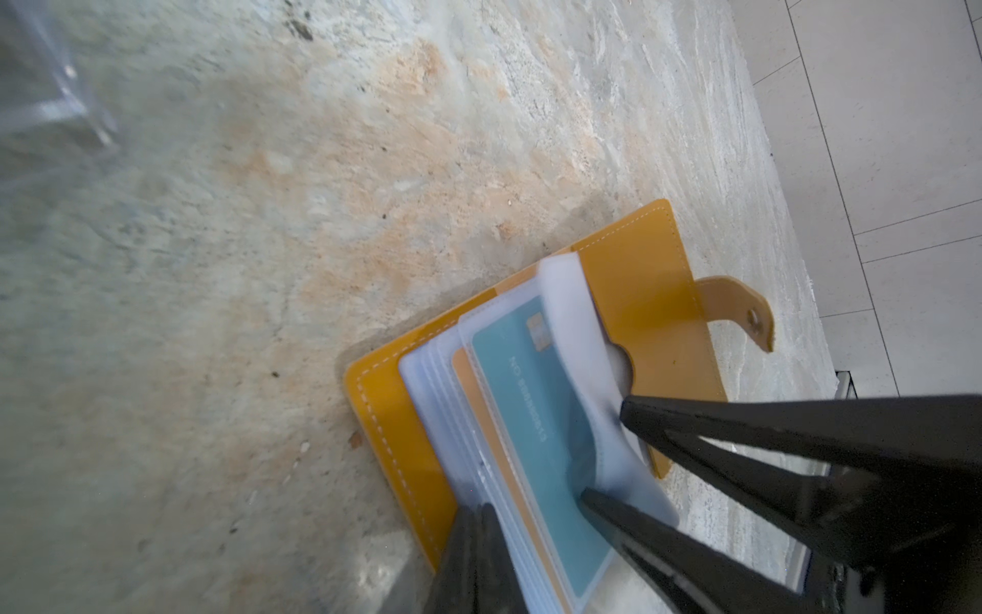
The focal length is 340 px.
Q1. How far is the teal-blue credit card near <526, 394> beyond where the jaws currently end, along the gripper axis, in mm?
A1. 25 mm.

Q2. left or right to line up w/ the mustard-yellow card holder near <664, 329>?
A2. Right.

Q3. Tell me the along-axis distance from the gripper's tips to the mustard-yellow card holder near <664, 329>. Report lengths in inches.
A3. 2.9 in.

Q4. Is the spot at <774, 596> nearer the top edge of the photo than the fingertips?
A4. No.

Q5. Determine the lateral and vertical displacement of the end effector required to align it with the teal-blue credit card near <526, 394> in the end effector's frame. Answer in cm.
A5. Right by 1.7 cm / up by 2.2 cm.

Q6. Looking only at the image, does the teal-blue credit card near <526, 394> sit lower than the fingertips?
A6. No.

